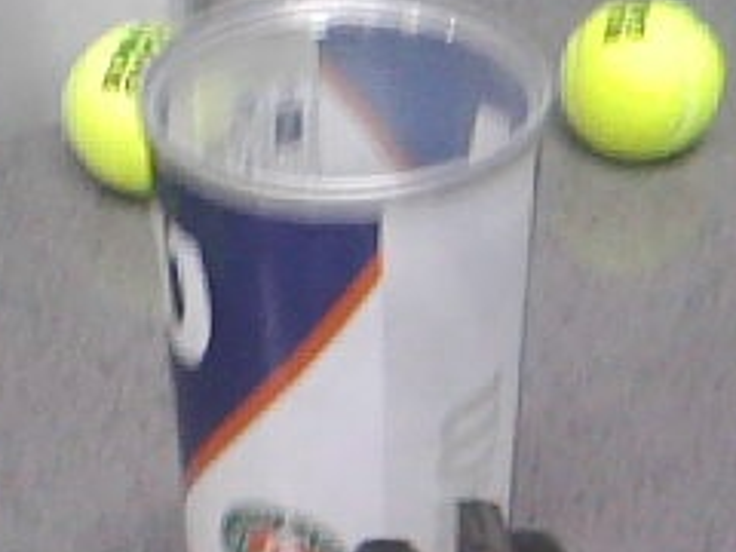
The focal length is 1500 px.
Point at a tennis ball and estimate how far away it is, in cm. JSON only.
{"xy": [639, 62], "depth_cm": 59.8}
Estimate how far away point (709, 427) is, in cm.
50.7
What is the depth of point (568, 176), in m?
0.62
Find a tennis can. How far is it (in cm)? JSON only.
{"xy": [345, 130], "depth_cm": 29.7}
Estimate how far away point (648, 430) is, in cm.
50.4
